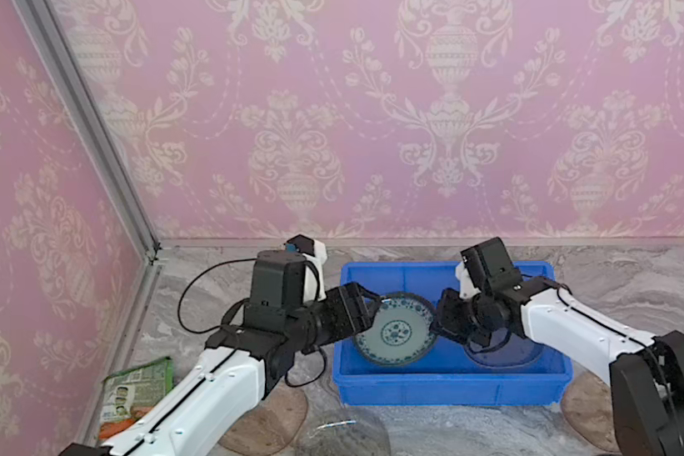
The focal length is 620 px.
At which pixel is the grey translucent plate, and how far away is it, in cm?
(343, 452), 95.6 cm
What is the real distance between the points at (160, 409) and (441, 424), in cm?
53.2
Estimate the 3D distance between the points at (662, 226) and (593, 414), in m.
0.473
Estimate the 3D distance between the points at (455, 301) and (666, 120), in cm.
48.9
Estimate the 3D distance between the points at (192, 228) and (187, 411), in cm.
80.6
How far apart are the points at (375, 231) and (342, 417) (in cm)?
42.3
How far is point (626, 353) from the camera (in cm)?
63.7
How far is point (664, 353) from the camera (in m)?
0.653
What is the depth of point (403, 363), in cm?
101.5
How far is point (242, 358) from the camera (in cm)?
62.4
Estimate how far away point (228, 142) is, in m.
1.094
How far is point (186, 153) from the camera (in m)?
1.115
